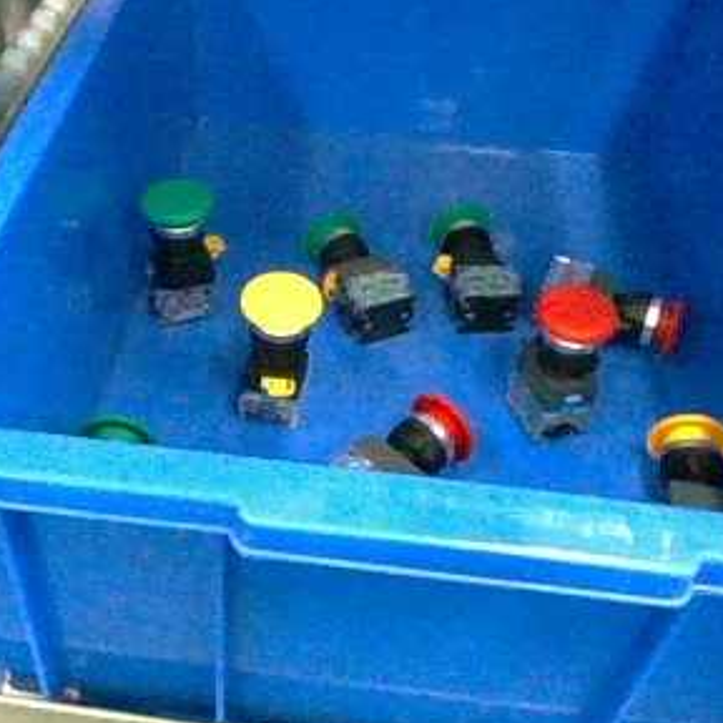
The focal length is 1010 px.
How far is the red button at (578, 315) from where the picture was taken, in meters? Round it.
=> 0.49 m
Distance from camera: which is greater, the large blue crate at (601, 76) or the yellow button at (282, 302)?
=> The large blue crate
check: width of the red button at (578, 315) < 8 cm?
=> Yes
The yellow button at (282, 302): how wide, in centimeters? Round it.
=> 4 cm
